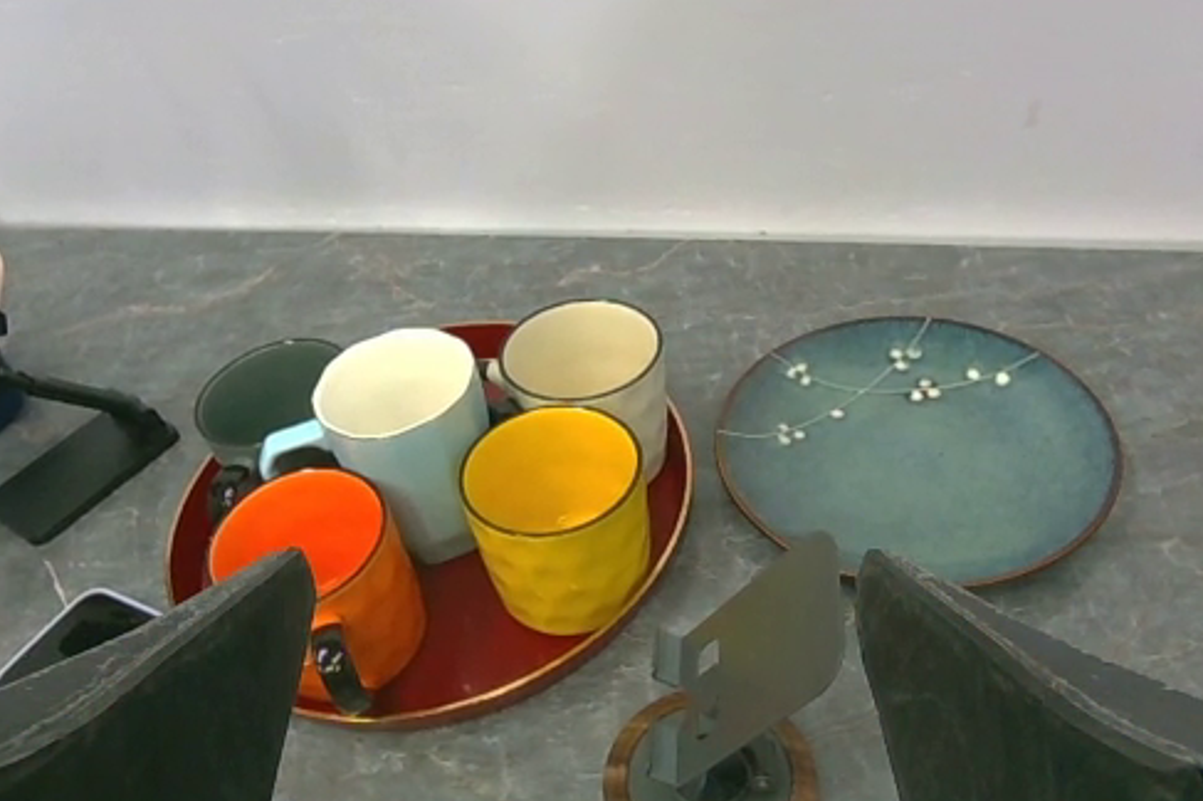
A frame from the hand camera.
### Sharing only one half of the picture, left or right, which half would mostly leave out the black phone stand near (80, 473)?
Right

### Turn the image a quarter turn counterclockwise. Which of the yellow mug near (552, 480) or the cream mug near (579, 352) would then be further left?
The cream mug

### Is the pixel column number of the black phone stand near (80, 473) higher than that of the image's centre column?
No

